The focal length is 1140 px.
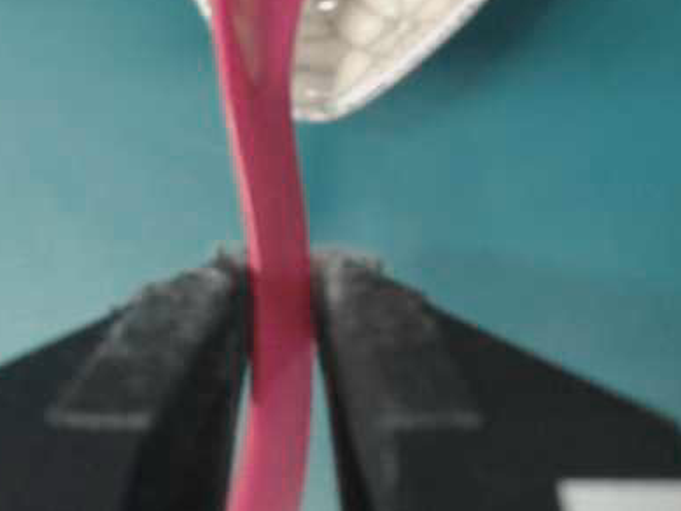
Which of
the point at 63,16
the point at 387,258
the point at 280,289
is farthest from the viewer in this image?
the point at 387,258

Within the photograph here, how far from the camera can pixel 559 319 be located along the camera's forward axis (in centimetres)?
22.9

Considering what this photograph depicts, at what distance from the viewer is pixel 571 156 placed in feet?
0.704

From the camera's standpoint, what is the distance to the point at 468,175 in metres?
0.214

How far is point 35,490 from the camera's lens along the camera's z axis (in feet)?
0.274

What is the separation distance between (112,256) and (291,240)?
2.38 inches

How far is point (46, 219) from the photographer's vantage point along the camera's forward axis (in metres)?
0.211

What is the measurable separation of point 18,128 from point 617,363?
12.7 centimetres

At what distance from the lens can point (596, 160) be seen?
215 millimetres

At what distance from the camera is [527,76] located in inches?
8.16

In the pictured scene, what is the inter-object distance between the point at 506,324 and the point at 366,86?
75mm

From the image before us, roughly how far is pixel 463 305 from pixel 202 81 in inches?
2.68

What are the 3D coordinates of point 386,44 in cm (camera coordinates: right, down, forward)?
(0.7, -3.2, 17.4)

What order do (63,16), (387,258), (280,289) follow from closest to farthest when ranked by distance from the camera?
(280,289) → (63,16) → (387,258)

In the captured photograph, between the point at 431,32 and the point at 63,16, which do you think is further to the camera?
the point at 63,16

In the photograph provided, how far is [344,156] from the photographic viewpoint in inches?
8.29

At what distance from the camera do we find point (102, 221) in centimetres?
21.2

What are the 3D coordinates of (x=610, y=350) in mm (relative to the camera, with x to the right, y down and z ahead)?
(55, 19, 233)

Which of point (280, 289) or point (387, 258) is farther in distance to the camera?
point (387, 258)

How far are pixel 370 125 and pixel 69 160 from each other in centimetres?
5.6

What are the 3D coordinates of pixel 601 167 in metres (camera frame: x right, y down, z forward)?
(0.049, -0.017, 0.216)

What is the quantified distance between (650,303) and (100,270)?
108mm

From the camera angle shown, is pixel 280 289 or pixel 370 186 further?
pixel 370 186
